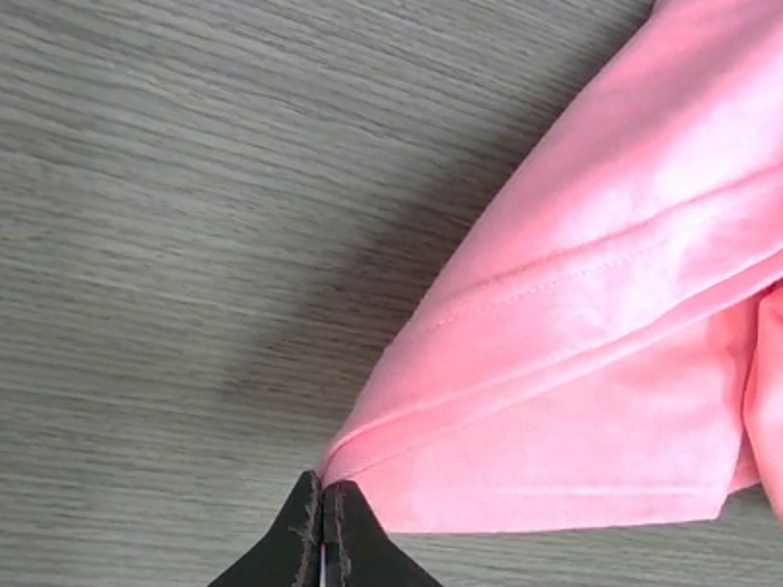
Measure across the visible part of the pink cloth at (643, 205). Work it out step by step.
Physical size ≈ 15.0 cm
Endpoints: (643, 30), (643, 522)
Size in pixels = 522 - 30 = 492 px
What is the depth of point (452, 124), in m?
0.213
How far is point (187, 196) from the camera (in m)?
0.194
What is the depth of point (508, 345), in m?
0.178
